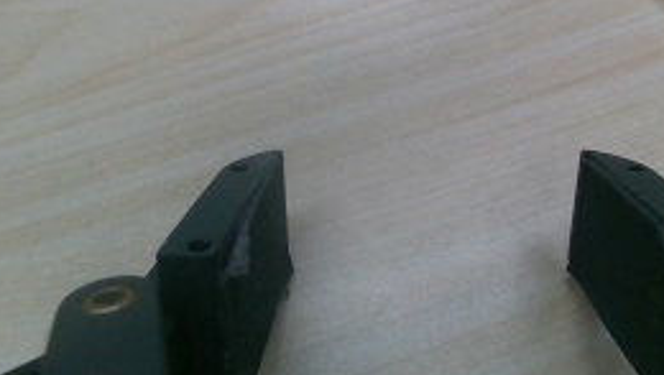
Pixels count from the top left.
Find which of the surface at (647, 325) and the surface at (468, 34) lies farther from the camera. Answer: surface at (468, 34)
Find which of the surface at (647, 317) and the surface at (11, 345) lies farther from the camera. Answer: surface at (11, 345)
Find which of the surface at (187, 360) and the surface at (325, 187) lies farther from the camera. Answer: surface at (325, 187)
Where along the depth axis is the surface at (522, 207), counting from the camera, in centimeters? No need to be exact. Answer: 12
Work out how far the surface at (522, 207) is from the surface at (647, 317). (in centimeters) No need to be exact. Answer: 5
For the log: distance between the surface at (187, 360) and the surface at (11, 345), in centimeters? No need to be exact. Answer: 5
